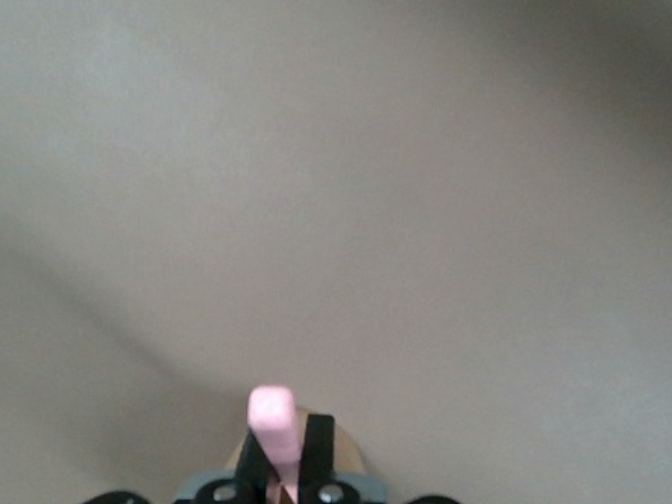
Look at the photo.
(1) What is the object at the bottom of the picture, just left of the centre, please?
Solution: A pink, stick-like piece with a rounded end
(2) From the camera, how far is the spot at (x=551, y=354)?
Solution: 359 millimeters
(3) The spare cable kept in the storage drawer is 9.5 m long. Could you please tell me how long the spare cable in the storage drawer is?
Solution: The spare cable is 9.5 m long.
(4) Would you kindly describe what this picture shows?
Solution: A dark gripper at the bottom edge holds a pink, stick-like piece in front of a plain greyish-beige surface with soft shadows.
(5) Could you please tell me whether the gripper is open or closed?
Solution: Closed on an object
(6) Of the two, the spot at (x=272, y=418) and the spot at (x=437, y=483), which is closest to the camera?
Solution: The spot at (x=272, y=418)
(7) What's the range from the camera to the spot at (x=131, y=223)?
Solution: 356 millimeters
